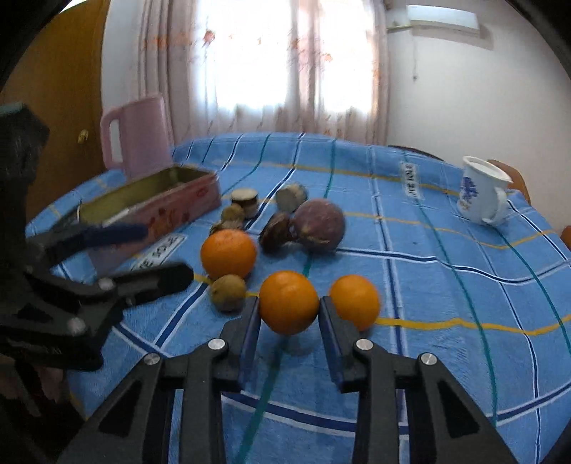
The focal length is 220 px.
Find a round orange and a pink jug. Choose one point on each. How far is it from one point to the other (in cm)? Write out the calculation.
Round orange: at (228, 252), depth ~ 16.1 cm
Pink jug: at (143, 132), depth ~ 39.1 cm
Gap in the image plane ~ 41.0 cm
Depth gap = 39.1 - 16.1 = 23.0 cm
Total distance = sqrt(gap in the image plane**2 + depth gap**2) = sqrt(41.0**2 + 23.0**2) = 47.0 cm
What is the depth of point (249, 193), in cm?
25.8
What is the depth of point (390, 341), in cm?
12.4
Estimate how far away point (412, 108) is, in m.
1.773
